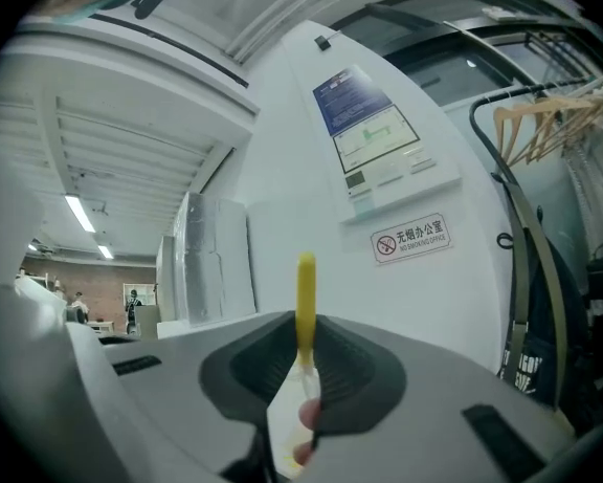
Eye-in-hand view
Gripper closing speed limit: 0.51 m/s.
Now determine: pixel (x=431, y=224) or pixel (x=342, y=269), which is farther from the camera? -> pixel (x=342, y=269)
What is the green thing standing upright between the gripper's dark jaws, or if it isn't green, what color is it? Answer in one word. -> Yellow
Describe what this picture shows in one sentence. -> A wide-angle view from a gripper with dark jaws around an upright yellow object, in a white-walled office with wall signs, hangers on a rack and people in the background.
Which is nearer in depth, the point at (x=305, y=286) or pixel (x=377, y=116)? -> the point at (x=305, y=286)
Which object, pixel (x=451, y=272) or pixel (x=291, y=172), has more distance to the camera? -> pixel (x=291, y=172)
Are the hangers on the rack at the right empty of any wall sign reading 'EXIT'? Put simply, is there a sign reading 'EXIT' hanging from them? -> No, there isn't.
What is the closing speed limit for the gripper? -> 0.51 m/s
